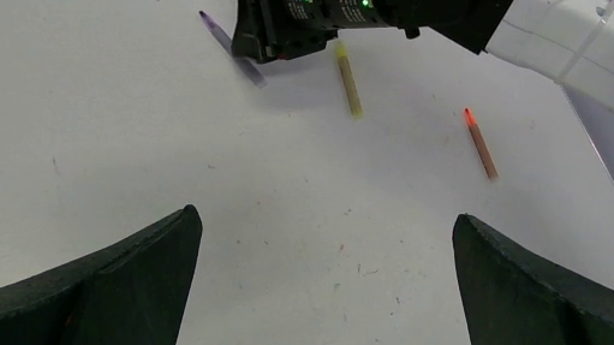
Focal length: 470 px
Query: Is the dark purple pen positioned less than 76 cm from the arm's fingertips? True or false?
Result: True.
